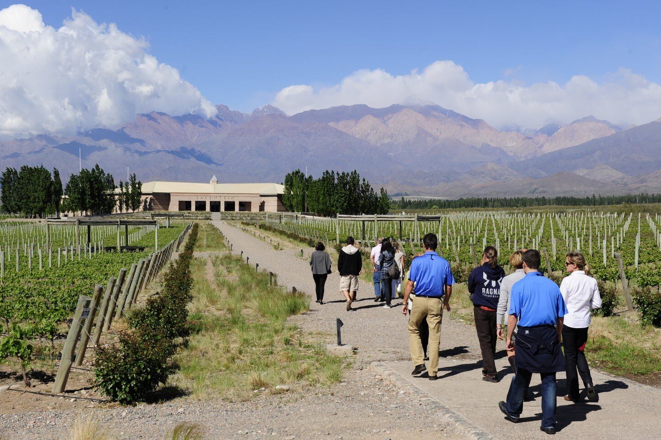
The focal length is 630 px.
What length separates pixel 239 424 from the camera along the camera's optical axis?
23.2ft

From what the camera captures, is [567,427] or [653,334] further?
[653,334]

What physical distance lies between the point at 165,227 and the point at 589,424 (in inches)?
2680

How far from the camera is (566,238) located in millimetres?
34674

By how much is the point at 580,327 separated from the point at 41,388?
287 inches

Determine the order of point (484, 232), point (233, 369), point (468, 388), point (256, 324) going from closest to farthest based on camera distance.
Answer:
1. point (468, 388)
2. point (233, 369)
3. point (256, 324)
4. point (484, 232)

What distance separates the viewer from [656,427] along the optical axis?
642cm

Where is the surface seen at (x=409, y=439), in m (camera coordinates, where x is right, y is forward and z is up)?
(0.79, 6.32, -2.19)

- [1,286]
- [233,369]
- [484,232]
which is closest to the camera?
[233,369]

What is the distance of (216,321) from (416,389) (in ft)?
23.5

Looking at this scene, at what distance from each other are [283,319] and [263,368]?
13.8 feet

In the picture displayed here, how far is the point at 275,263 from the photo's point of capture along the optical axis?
27.4m

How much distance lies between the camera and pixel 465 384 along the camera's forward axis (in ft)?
27.2

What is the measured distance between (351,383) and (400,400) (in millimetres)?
1143

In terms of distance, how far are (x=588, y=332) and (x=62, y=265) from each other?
21.7m

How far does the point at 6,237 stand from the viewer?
4846cm

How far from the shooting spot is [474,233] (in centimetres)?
4438

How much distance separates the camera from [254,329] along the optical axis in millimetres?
12964

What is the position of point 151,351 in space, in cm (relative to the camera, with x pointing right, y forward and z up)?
(-239, 848, -176)

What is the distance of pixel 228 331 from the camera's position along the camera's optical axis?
42.9 ft

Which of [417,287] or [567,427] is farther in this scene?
[417,287]

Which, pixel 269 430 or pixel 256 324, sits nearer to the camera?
pixel 269 430

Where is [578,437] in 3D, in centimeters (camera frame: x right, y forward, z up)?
(242, 616, -213)
